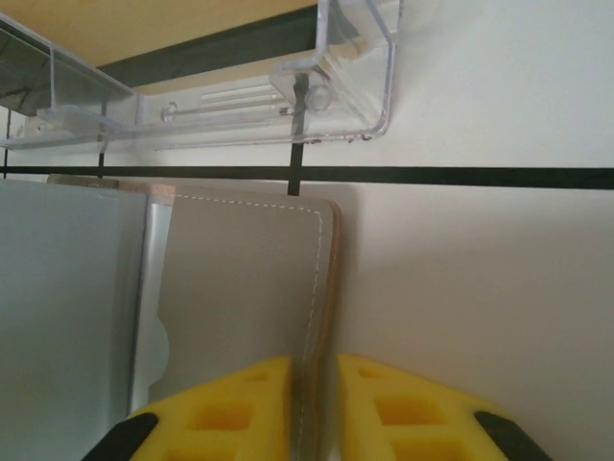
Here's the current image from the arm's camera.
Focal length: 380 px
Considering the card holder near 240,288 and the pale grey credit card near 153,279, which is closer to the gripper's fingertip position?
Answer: The card holder.
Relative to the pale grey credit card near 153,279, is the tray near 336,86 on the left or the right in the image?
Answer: Right.
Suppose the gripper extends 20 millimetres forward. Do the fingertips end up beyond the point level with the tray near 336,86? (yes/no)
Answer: No.
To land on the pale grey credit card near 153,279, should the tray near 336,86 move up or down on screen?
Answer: Down.
